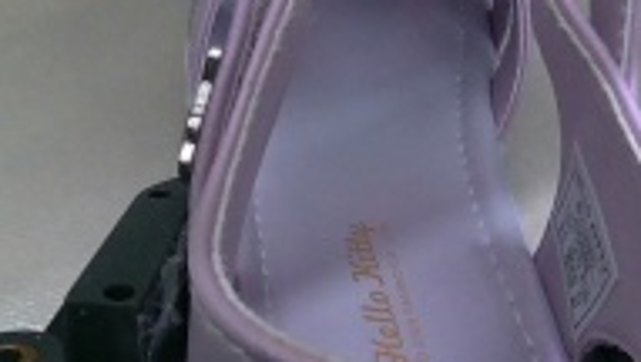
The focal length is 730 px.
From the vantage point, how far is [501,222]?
0.384 ft

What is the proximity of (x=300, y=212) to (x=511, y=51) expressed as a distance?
62mm

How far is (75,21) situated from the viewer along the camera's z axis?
20.0 centimetres

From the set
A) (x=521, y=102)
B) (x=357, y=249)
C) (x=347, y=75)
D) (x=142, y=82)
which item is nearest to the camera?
(x=357, y=249)

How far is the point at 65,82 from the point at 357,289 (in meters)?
0.115

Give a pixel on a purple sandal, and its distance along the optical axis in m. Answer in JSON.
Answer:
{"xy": [414, 279], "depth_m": 0.109}

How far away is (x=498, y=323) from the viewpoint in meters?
0.101

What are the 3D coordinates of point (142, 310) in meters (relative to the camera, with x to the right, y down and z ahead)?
(-0.018, 0.013, 0.074)

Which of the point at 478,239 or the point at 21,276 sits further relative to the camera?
the point at 21,276

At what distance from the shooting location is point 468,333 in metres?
0.100

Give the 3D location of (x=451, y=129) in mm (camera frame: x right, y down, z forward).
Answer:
(24, -9, 133)

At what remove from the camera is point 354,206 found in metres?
0.121

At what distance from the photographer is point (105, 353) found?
7.3cm

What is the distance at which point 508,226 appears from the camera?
0.116 meters

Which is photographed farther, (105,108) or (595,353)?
(105,108)

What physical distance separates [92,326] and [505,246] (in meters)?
0.065

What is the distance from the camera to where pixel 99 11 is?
0.661 ft
